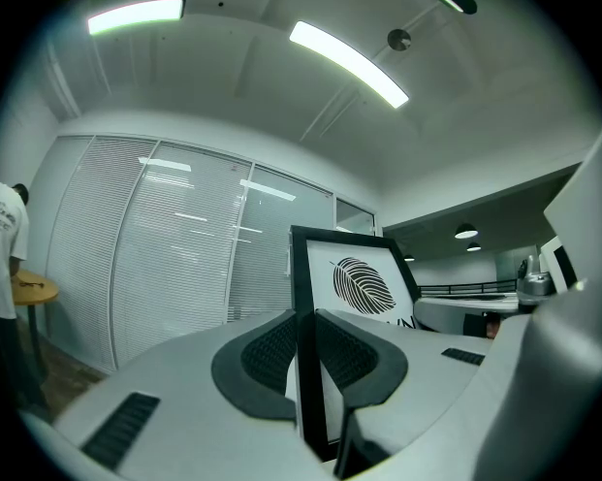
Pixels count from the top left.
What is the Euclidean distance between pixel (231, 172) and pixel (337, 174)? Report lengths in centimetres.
Roughly 151.1 centimetres

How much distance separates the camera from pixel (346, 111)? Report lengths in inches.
Roughly 67.5 inches

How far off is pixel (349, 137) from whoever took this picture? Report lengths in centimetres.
Roughly 213.8 centimetres

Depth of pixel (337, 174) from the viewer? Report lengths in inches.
Roughly 82.3 inches

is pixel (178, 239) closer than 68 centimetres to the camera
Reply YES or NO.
NO

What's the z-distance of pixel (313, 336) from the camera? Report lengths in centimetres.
Roughly 10.4 centimetres

